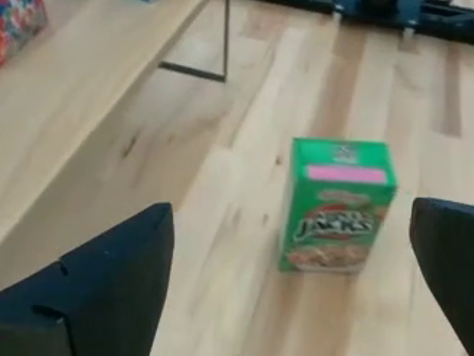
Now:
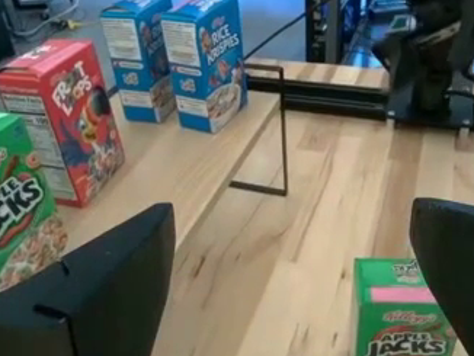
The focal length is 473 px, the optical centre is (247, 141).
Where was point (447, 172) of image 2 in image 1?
[387, 71]
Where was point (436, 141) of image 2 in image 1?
[380, 40]
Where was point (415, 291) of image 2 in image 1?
[351, 170]
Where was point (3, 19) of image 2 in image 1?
out of view
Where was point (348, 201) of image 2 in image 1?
[288, 91]
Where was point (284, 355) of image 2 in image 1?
[213, 233]
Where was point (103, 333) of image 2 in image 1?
on the gripper
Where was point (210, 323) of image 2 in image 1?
[139, 202]
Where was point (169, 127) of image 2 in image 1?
out of view
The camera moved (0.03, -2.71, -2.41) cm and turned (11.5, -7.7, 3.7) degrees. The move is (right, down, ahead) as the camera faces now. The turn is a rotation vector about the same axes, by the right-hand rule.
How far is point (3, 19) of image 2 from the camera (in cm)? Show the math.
Match in image 1: out of view, so can't triangulate
Depth by eye ≈ 313.5 cm
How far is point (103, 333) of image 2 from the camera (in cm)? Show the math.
Match in image 1: it moves with the camera, so can't triangulate
Depth by eye ≈ 6.9 cm
